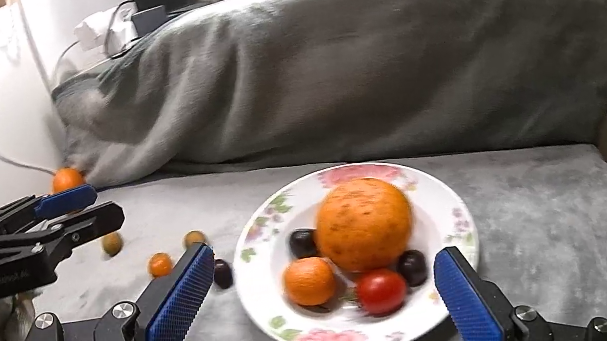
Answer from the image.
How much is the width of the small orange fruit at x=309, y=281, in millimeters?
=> 35
